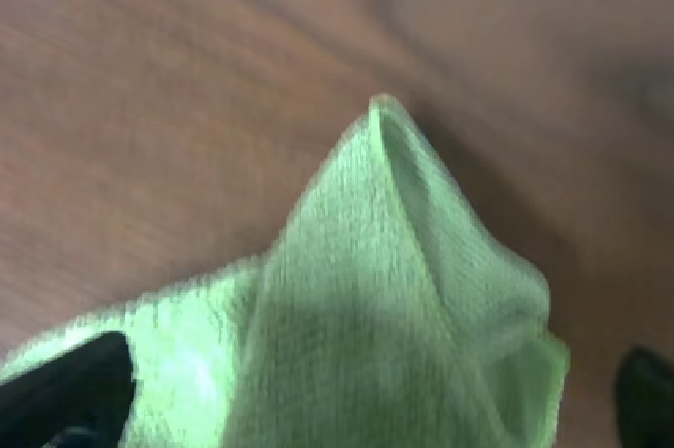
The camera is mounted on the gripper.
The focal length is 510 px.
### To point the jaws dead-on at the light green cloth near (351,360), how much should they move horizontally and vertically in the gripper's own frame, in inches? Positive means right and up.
(-0.3, -2.0)

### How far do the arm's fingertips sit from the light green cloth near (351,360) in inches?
3.1

